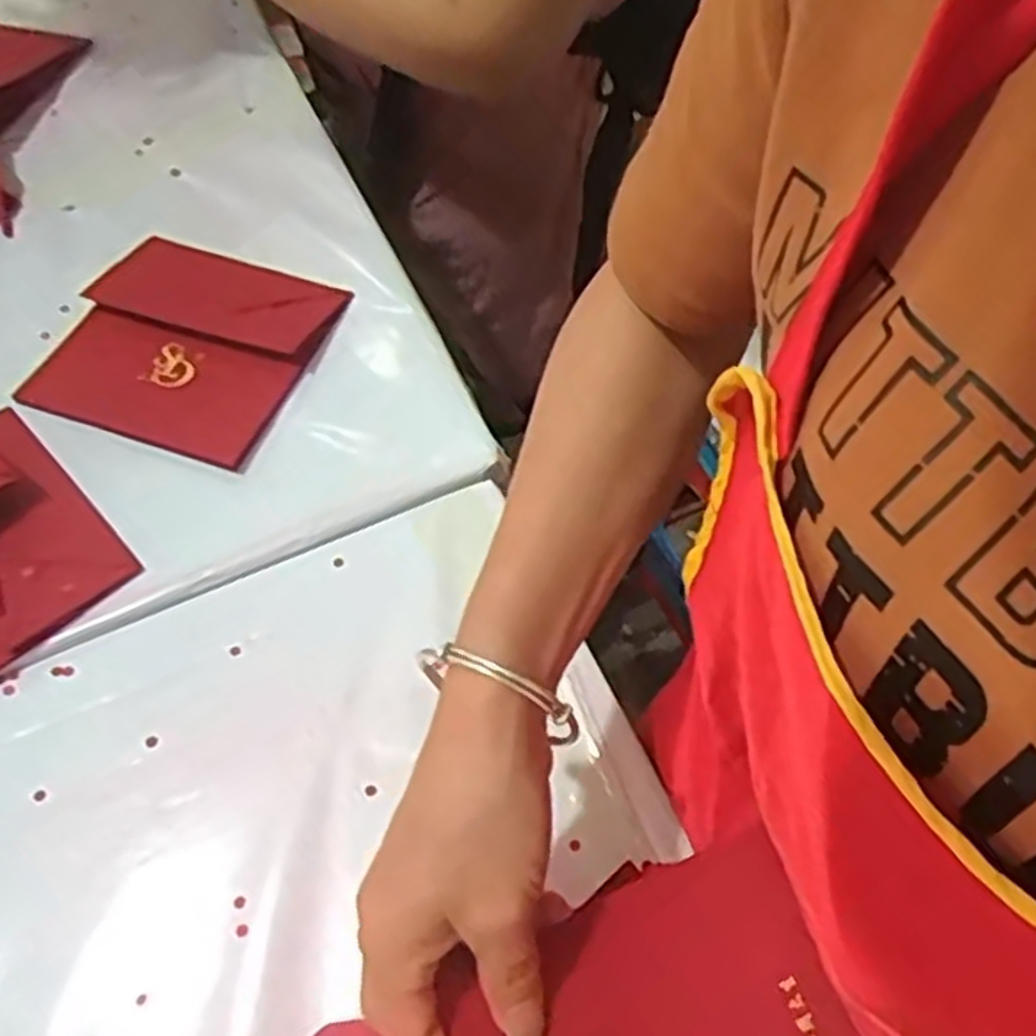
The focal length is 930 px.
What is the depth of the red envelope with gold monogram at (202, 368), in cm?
53.3
